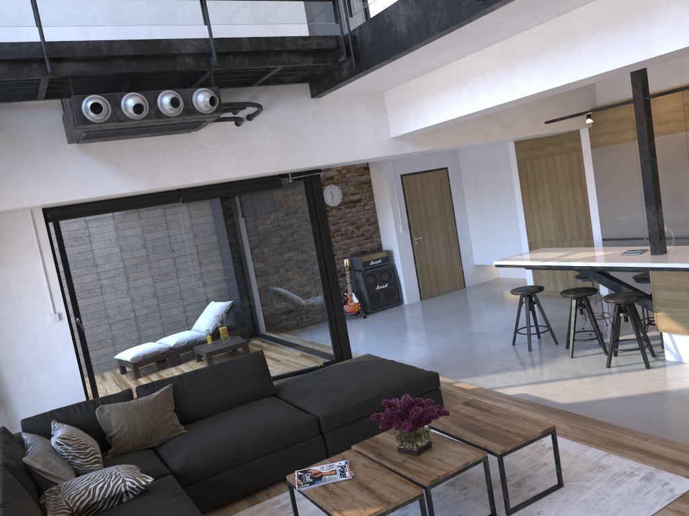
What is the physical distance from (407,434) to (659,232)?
145 inches

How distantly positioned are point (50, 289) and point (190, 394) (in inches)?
62.6

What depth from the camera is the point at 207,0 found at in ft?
13.8

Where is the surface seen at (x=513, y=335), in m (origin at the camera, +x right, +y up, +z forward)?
(1.86, -0.75, 6.55)

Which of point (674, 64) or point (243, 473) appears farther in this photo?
point (674, 64)

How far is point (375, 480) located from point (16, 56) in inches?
129

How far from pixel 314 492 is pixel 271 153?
324cm

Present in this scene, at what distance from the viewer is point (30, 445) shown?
344 cm

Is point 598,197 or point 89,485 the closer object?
point 89,485

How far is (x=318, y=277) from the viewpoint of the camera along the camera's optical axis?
619 cm

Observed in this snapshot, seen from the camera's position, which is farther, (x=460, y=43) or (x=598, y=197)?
(x=598, y=197)

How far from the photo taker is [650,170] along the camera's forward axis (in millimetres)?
5385

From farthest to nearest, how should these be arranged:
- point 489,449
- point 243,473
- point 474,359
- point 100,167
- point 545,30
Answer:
1. point 474,359
2. point 100,167
3. point 545,30
4. point 243,473
5. point 489,449

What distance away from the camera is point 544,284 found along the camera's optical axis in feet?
28.1

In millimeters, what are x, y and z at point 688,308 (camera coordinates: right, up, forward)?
(2870, -341, 4975)

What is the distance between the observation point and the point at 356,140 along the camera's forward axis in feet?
18.8

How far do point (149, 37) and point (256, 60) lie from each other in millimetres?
1282

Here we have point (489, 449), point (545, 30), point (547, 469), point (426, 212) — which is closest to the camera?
point (489, 449)

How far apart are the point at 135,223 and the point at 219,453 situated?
9.62ft

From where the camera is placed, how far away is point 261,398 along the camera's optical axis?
442cm

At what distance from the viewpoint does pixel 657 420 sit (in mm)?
4206

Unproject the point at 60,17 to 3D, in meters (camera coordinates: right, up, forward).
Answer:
(-1.79, 1.58, 3.77)

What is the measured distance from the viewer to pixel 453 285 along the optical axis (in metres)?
10.4
